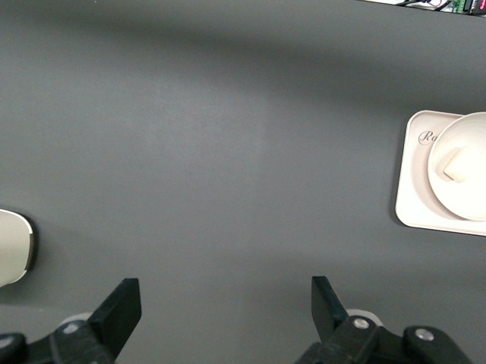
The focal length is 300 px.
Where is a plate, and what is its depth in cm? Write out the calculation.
Position in the image: (458, 153)
Opposite edges: (456, 120), (456, 214)
Size in the image = 214 - 120 = 94 px
Physical size ≈ 17.5 cm
Depth = focal length × physical size / size in the image = 300 × 17.5 / 94 = 55.9 cm
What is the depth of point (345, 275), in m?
0.559
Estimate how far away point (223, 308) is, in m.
0.560
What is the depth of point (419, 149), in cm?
55.1
